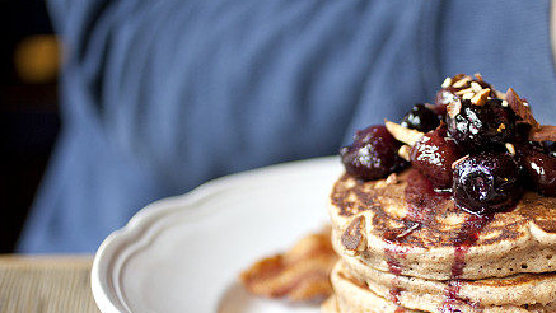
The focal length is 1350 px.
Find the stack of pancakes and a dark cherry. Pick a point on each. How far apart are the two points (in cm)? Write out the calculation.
Stack of pancakes: at (481, 294), depth ≈ 43.0 cm
Dark cherry: at (487, 182), depth ≈ 43.1 cm
Offset across the image ≈ 3.6 cm
Depth offset = 43.1 - 43.0 = 0.1 cm
Distance = sqrt(offset across the image^2 + depth offset^2) = sqrt(3.6^2 + 0.1^2) = 3.6 cm
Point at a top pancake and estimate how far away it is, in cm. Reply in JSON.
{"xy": [467, 238], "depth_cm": 42.8}
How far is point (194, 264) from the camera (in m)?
0.52
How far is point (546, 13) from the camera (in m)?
0.59
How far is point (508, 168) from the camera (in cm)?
43.6
